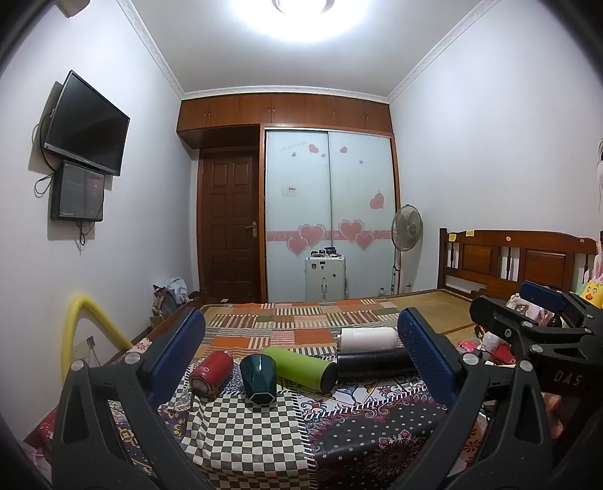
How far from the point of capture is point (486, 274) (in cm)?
119.5

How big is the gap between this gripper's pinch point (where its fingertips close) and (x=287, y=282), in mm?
2327

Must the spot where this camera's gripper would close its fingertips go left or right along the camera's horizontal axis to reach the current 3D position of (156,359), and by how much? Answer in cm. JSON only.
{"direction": "left", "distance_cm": 5.9}

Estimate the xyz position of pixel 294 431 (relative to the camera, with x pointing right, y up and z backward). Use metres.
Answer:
(-0.012, -0.293, -0.271)

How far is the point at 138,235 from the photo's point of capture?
1.57 meters

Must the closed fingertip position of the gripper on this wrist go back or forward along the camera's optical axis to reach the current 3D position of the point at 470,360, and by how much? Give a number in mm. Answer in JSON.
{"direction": "back", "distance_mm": 65}

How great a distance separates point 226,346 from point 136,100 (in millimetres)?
1922

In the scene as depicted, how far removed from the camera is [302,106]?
7.644ft

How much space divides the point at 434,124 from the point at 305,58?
137.8 centimetres

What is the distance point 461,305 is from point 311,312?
1.03 meters

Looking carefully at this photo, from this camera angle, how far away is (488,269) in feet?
3.85

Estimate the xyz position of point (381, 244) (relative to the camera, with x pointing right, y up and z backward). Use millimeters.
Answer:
(895, -22, -2497)

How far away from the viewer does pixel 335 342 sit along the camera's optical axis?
972 millimetres

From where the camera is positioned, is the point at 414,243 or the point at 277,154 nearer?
the point at 414,243

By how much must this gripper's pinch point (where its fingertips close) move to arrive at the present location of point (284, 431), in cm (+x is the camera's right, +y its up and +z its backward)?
(-2.8, -25.9, -14.2)

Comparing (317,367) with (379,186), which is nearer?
(317,367)

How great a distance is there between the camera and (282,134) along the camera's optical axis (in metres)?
2.37

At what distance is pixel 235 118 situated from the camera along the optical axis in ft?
7.39

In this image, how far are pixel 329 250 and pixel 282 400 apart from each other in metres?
1.89

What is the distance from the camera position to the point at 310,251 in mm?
2435

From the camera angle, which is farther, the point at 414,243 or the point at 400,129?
the point at 400,129

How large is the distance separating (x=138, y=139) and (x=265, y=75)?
1.48 m

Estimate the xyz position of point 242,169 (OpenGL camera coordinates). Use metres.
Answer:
(-0.783, 0.971, -2.895)

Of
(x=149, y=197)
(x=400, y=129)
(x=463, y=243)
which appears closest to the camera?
(x=463, y=243)

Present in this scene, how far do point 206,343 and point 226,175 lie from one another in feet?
8.03

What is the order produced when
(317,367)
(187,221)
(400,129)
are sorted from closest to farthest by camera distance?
(317,367) < (400,129) < (187,221)

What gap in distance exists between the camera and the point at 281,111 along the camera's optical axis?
2306 millimetres
